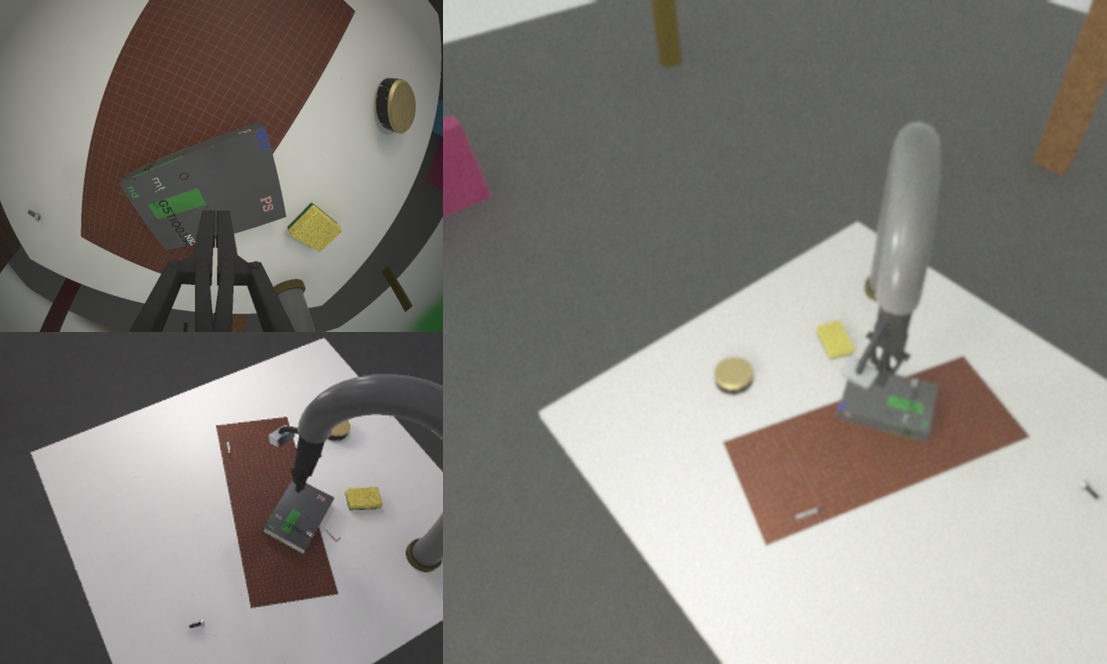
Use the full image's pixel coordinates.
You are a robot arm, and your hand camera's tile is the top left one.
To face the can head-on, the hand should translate 25 cm right and 12 cm up.
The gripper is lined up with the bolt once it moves 40 cm left and 9 cm down.
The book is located 7 cm from the end effector's fingertips.
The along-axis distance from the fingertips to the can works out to 6 cm.
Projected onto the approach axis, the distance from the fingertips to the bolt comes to 9 cm.
